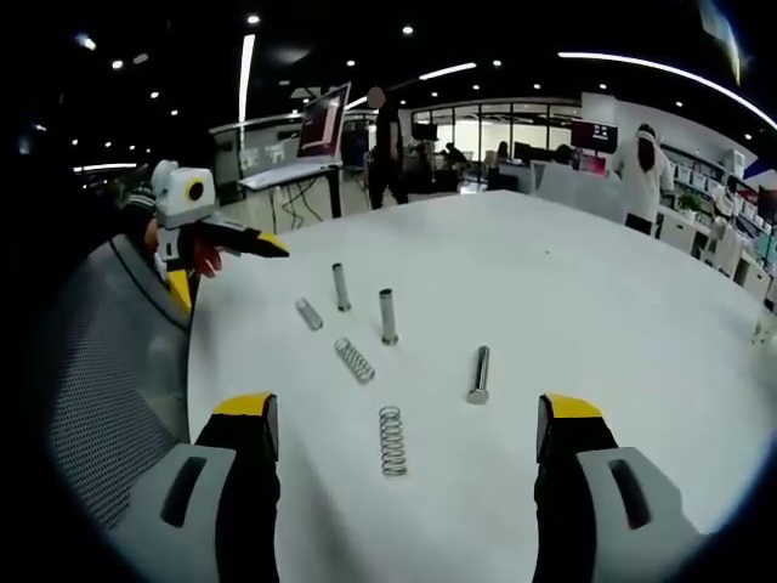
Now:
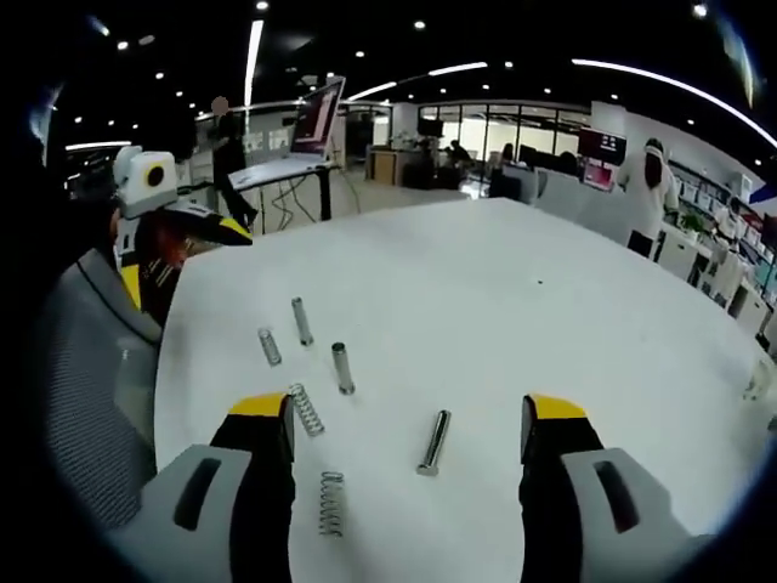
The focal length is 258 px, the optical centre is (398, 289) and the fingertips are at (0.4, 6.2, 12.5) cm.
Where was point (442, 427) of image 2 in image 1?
[483, 360]
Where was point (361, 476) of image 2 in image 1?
[416, 410]
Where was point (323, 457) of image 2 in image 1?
[377, 398]
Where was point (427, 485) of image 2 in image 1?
[479, 410]
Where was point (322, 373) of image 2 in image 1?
[363, 331]
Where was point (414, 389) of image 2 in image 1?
[451, 335]
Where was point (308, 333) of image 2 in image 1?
[346, 299]
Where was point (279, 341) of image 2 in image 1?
[319, 309]
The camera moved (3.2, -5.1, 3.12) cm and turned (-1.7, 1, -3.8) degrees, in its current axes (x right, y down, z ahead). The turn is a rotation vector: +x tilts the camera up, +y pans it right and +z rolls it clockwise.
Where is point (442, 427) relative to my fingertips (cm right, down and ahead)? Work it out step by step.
Match in image 1: (483, 360)
Lens distortion: too large to triangulate
Depth: about 18.6 cm
Right of the camera: about 3.6 cm
Down from the camera: about 11.3 cm
Offset = (right, down, depth) - fingertips = (3.6, 11.3, 18.6) - (0.4, 6.2, 12.5) = (3.2, 5.1, 6.1) cm
Between the fingers? no
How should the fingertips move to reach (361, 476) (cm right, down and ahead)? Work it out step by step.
Match in image 1: (416, 410)
Lens distortion: too large to triangulate
Depth: about 15.4 cm
Right of the camera: about -2.8 cm
Down from the camera: about 14.1 cm
Offset = (right, down, depth) - fingertips = (-2.8, 14.1, 15.4) - (0.4, 6.2, 12.5) = (-3.2, 7.9, 2.9) cm
Between the fingers? no
